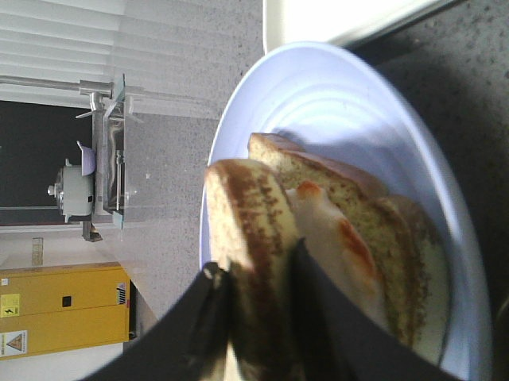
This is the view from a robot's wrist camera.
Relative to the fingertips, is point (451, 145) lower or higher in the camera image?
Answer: Higher
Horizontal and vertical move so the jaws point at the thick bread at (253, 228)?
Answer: Left 0.3 centimetres / up 2.3 centimetres
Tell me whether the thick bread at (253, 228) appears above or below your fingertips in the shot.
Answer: Above
